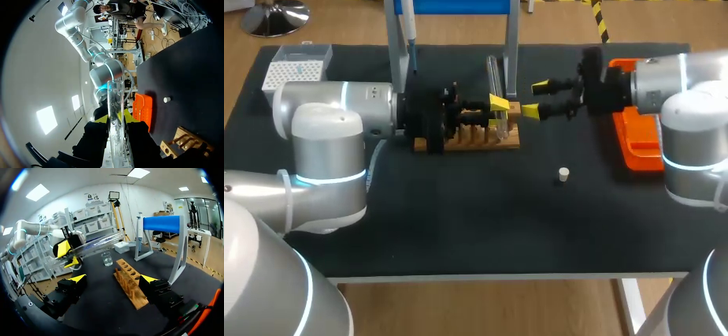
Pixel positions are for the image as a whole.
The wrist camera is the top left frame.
In this image, the depth of the surface at 160,115 is roughly 1 ft.
From the viewpoint of this photo, the surface at 78,117 is 10 ft away.
Measured in 3D, the distance from the surface at 66,132 to the surface at 82,112 is 6 ft.
Of the surface at 52,81 and the surface at 82,112, the camera is farther from the surface at 82,112.
The z-distance from the camera to the surface at 66,132 is 6 ft.
In terms of distance to the camera, between the surface at 140,34 and the surface at 141,102 the larger belongs to the surface at 140,34.
